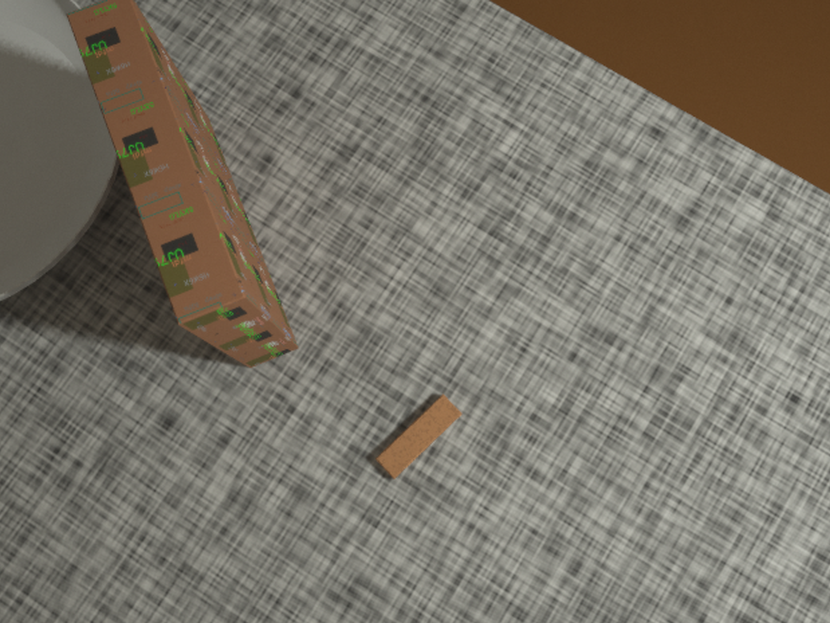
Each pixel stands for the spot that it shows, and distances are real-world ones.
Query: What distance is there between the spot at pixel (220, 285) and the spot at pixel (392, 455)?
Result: 0.171 metres
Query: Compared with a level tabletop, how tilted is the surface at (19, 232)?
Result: 0 degrees
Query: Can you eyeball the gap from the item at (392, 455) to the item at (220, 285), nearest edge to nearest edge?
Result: 0.088 metres
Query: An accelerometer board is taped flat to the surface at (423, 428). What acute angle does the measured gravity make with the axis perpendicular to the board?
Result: 0 degrees
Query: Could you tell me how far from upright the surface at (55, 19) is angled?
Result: 60 degrees
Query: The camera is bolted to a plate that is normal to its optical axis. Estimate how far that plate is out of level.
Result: 13 degrees
